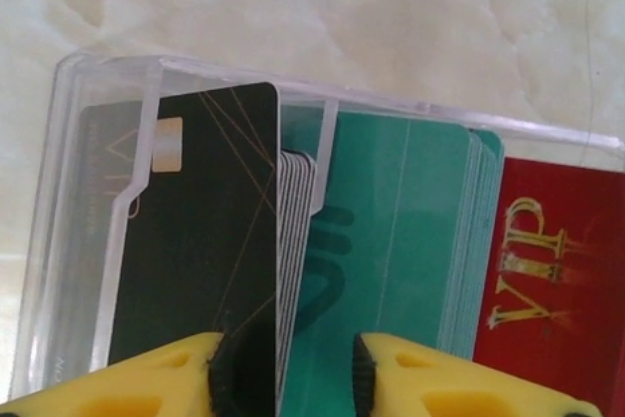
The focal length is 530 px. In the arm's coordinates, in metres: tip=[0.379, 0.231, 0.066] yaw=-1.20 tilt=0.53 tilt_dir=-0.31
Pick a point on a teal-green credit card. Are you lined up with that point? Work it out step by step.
Teal-green credit card: pixel (385, 255)
Going straight down, the gripper lands at: (287, 351)
Gap right in the picture: about 0.016 m
Gap up in the picture: about 0.019 m
Picture right, in the arm's axes = (cos(yaw), sin(yaw)) = (cos(-1.20), sin(-1.20)) = (0.362, -0.932)
Picture up, in the arm's axes = (-sin(yaw), cos(yaw)) = (0.932, 0.362)
Move = gap right * picture right + gap up * picture up = 0.016 * (0.362, -0.932) + 0.019 * (0.932, 0.362) = (0.024, -0.008) m
New position = tip + move = (0.379, 0.231) + (0.024, -0.008) = (0.403, 0.223) m
Distance to move = sqrt(0.024^2 + (-0.008)^2) = 0.025 m
Lined up (within 0.02 m)? 0.025 >= 0.02, so no
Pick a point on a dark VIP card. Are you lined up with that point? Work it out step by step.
Dark VIP card: pixel (200, 244)
Going straight down, the gripper lands at: (287, 351)
Gap right in the picture: about -0.015 m
Gap up in the picture: about 0.021 m
Picture right, in the arm's axes = (cos(yaw), sin(yaw)) = (cos(-1.20), sin(-1.20)) = (0.362, -0.932)
Picture up, in the arm's axes = (-sin(yaw), cos(yaw)) = (0.932, 0.362)
Move = gap right * picture right + gap up * picture up = -0.015 * (0.362, -0.932) + 0.021 * (0.932, 0.362) = (0.014, 0.022) m
New position = tip + move = (0.379, 0.231) + (0.014, 0.022) = (0.393, 0.253) m
Distance to move = sqrt(0.014^2 + 0.022^2) = 0.026 m
Lined up (within 0.02 m)? 0.026 >= 0.02, so no
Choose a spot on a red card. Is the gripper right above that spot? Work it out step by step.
Red card: pixel (578, 228)
Going straight down, the gripper lands at: (287, 351)
Gap right in the picture: about 0.054 m
Gap up in the picture: about 0.022 m
Picture right, in the arm's axes = (cos(yaw), sin(yaw)) = (cos(-1.20), sin(-1.20)) = (0.362, -0.932)
Picture up, in the arm's axes = (-sin(yaw), cos(yaw)) = (0.932, 0.362)
Move = gap right * picture right + gap up * picture up = 0.054 * (0.362, -0.932) + 0.022 * (0.932, 0.362) = (0.040, -0.042) m
New position = tip + move = (0.379, 0.231) + (0.040, -0.042) = (0.419, 0.189) m
Distance to move = sqrt(0.040^2 + (-0.042)^2) = 0.058 m
Lined up (within 0.02 m)? 0.058 >= 0.02, so no
